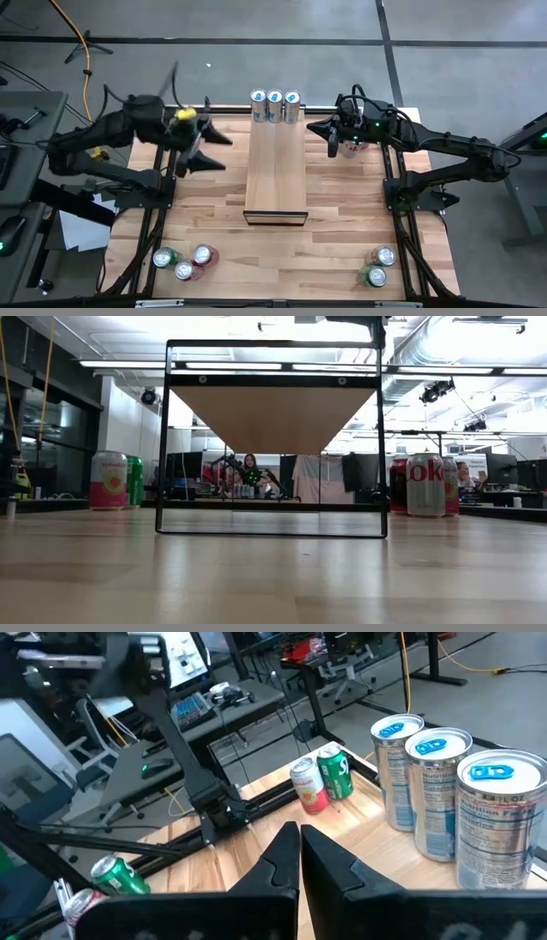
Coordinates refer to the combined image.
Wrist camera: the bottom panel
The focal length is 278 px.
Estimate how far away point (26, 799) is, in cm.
254.4
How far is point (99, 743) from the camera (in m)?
2.650
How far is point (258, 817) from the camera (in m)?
0.714
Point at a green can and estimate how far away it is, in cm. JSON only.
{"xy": [337, 775], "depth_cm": 61.8}
